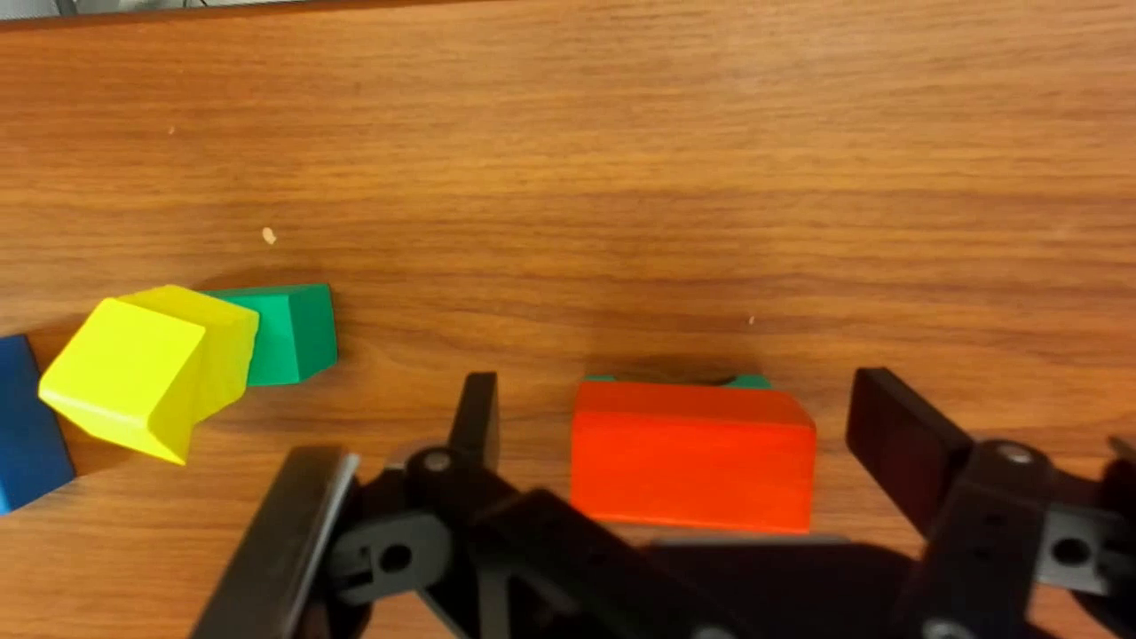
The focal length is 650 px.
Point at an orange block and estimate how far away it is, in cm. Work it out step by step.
Location: (692, 461)
Edges: (571, 449), (814, 463)
Span in the image = √((814 − 571)² + (463 − 449)²) = 243 px
True span ≈ 6.4 cm
Distance from the camera = focal length × true span / span in the image = 650 × 6.4 / 243 = 17.1 cm
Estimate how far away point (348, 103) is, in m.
0.222
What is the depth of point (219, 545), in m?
0.259
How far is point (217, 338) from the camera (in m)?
0.182
